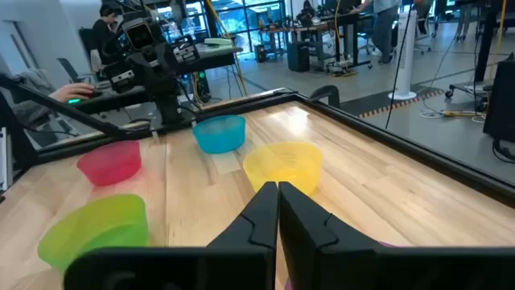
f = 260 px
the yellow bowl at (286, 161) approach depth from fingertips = 315mm
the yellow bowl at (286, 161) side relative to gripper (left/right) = right
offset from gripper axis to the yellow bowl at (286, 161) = right: 43mm, down: 125mm
